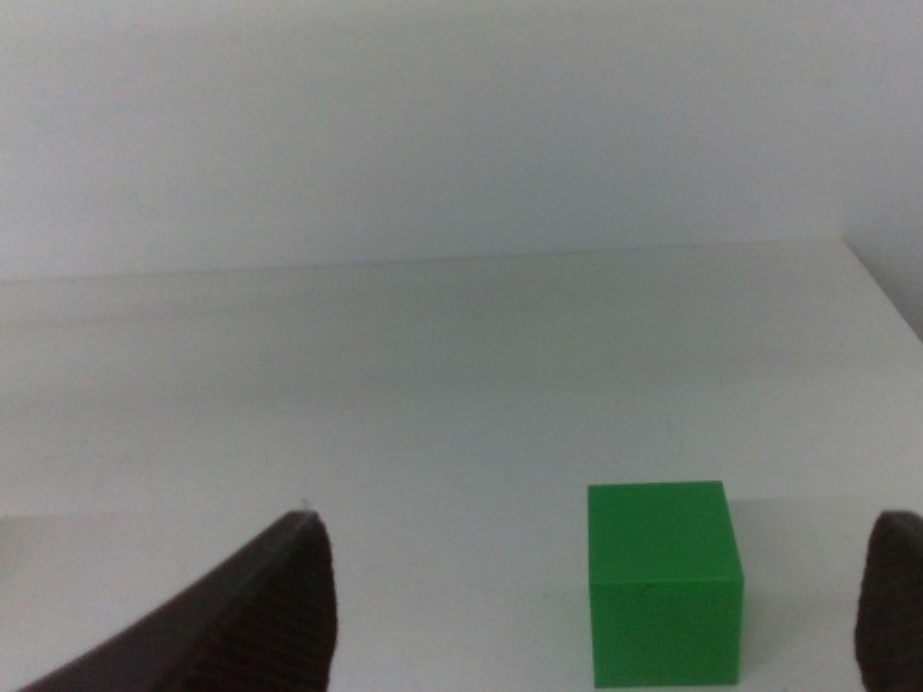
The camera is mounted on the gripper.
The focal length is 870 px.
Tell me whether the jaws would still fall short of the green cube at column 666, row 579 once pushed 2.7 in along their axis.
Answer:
Yep
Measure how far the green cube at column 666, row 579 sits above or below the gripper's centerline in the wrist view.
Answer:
Looks like 4.0 in down.
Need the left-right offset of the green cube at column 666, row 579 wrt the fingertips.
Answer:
1.2 in right.
